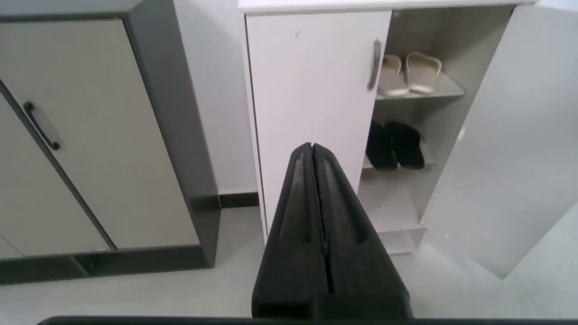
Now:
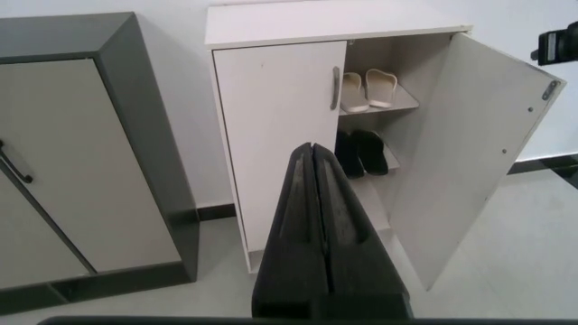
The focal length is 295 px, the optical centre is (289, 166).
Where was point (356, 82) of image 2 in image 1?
[395, 66]
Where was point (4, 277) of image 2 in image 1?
[31, 245]
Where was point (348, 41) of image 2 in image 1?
[393, 12]
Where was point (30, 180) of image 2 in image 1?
[57, 147]
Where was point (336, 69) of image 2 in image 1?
[377, 42]
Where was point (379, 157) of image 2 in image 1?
[415, 150]
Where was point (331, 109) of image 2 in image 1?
[368, 89]
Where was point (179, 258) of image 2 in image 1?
[198, 242]
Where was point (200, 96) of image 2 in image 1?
[230, 75]
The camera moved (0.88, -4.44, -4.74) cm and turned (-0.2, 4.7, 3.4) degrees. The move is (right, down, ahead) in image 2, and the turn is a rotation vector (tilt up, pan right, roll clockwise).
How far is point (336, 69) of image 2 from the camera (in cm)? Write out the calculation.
In image 1: (377, 42)
Lens distortion: small
With the camera's turn undone = (377, 42) rotated by (0.2, -4.7, -3.4) degrees = (344, 39)
Shift in y = 39 − 69 = -30 px
Pixels from centre = 39 − 166 = -127 px
Depth = (focal length × move down − pixels from centre × move ahead) / shift = (295 × (-4.44) − (-127) × (-4.74)) / (-30) = (-1309.8 − 601.98) / (-30) = -1911.78 / (-30) = 63.7 cm
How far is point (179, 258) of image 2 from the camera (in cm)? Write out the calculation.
In image 1: (198, 242)
Lens distortion: small
With the camera's turn undone = (198, 242) rotated by (0.2, -4.7, -3.4) degrees = (176, 249)
Shift in y = 249 − 258 = -9 px, too small to triangulate
Estimated depth ≈ 94.5 cm
